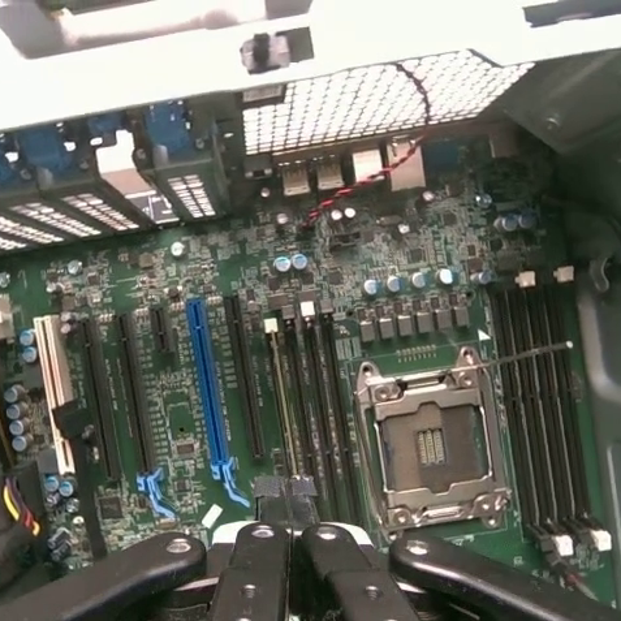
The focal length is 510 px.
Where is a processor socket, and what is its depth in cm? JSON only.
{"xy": [431, 417], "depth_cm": 28.3}
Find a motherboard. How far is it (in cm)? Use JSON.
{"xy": [376, 352], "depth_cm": 28.6}
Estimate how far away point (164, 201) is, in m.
0.23
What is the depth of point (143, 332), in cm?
28.8
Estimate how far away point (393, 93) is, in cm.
20.0
